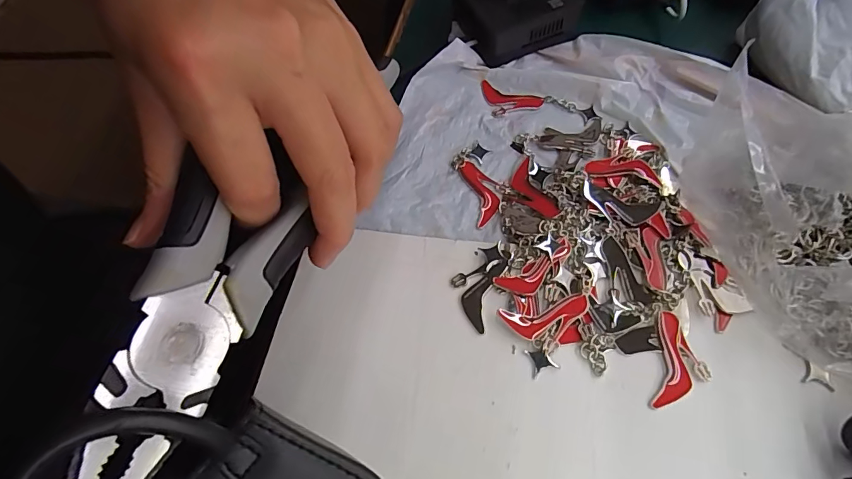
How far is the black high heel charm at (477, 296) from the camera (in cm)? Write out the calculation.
Edge pixels: (502, 259), (478, 333)
Actual size ≈ 4.2 cm
Size in the image = √((502 - 478)² + (333 - 259)²) = 78 px
Focal length ≈ 440 px
Depth = focal length × actual size / size in the image = 440 × 4.2 / 78 = 23.7 cm
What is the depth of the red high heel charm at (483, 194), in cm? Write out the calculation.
Edge pixels: (465, 159), (487, 223)
Actual size ≈ 4.2 cm
Size in the image = √((487 - 465)² + (223 - 159)²) = 68 px
Depth = focal length × actual size / size in the image = 440 × 4.2 / 68 = 27.2 cm
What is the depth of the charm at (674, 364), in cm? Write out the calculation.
Edge pixels: (669, 311), (662, 407)
Actual size ≈ 4.8 cm
Size in the image = √((669 - 662)² + (407 - 311)²) = 96 px
Depth = focal length × actual size / size in the image = 440 × 4.8 / 96 = 22.0 cm
